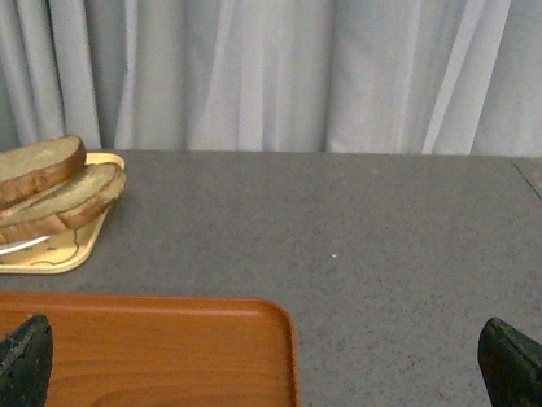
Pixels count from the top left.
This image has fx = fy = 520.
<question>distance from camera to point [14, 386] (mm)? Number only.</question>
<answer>79</answer>
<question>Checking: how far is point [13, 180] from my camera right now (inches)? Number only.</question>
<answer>18.1</answer>
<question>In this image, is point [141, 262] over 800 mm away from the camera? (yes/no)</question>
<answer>No.</answer>
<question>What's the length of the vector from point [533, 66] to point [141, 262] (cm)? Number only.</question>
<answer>49.3</answer>
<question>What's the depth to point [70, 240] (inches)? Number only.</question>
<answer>20.2</answer>
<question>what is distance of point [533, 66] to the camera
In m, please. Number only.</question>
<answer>0.621</answer>
